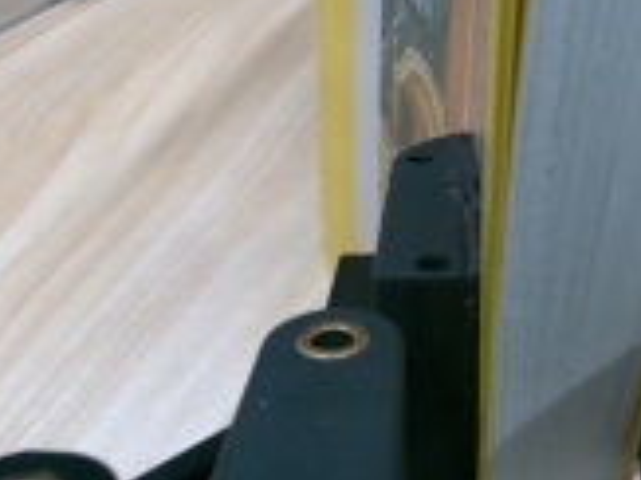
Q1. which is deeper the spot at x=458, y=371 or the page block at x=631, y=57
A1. The spot at x=458, y=371

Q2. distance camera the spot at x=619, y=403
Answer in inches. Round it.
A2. Approx. 3in

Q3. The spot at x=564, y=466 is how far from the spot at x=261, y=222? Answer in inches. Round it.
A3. Approx. 7in

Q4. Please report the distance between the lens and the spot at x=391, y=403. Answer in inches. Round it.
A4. Approx. 3in

